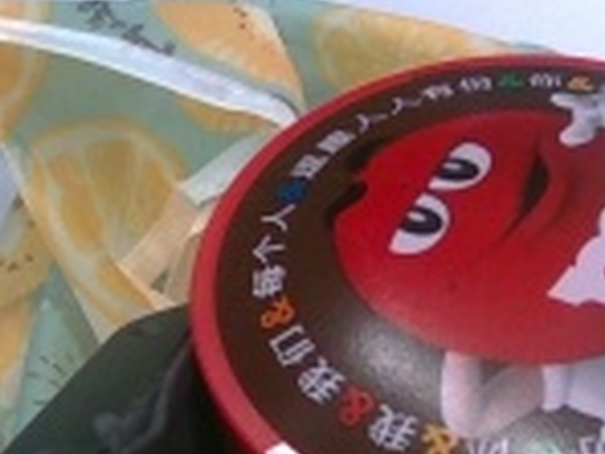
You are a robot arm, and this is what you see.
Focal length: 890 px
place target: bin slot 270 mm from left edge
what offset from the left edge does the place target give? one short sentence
The place target is 270 mm from the left edge.
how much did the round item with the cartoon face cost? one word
Unknown
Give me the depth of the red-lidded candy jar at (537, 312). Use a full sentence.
The distance between the lens and the red-lidded candy jar at (537, 312) is 76 mm.
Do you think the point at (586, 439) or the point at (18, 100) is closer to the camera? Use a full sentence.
Of the point at (586, 439) and the point at (18, 100), the shallower in depth is the point at (586, 439).
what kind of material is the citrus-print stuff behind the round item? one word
Fabric
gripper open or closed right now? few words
Can't tell from this view
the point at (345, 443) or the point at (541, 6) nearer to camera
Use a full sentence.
Comparing the point at (345, 443) and the point at (541, 6), the smaller distance from the camera belongs to the point at (345, 443).
